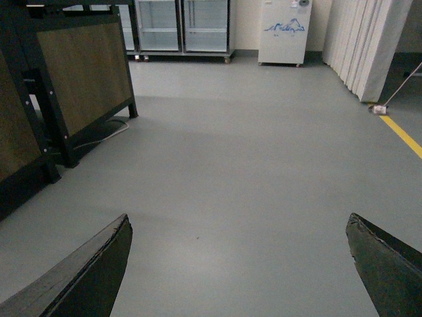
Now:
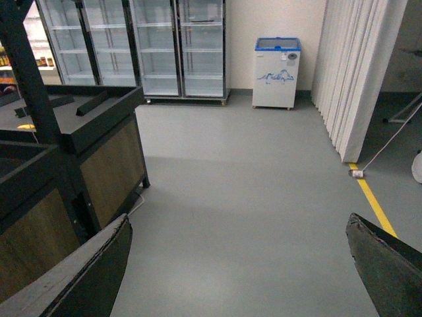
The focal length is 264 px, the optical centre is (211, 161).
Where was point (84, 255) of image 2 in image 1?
on the gripper
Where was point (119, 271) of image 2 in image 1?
on the gripper
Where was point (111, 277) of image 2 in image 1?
on the gripper
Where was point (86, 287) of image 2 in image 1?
on the gripper
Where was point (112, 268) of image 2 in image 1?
on the gripper
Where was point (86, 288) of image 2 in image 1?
on the gripper
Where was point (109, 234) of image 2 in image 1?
on the gripper
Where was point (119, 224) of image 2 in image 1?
on the gripper
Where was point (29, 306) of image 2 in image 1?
on the gripper
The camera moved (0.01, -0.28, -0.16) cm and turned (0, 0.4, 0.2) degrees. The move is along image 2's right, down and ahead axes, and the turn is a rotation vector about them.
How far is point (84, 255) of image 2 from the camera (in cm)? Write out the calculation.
Match in image 1: it moves with the camera, so can't triangulate
Depth ≈ 7.5 cm
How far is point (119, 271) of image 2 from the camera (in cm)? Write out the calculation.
Match in image 1: it moves with the camera, so can't triangulate
Depth ≈ 8.9 cm
